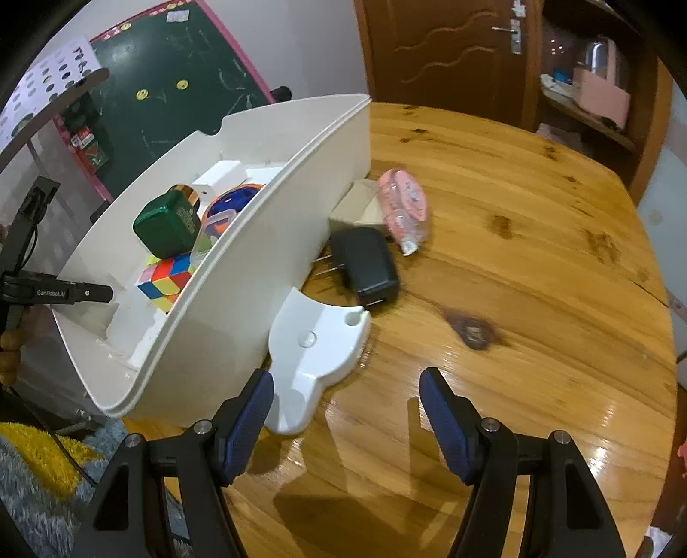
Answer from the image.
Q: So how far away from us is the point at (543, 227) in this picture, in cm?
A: 19.2 cm
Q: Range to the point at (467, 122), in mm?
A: 341 mm
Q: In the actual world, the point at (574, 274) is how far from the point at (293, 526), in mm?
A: 269 mm
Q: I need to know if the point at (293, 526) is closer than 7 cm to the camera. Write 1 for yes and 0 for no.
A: 0
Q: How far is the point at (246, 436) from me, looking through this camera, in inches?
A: 3.2 in
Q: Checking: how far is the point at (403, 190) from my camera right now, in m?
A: 0.185 m
